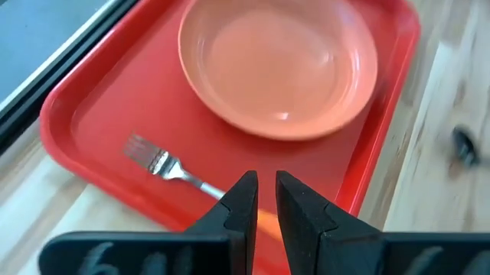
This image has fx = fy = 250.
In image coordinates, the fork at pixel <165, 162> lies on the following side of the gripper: left.
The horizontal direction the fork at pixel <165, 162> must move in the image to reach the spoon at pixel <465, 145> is right.
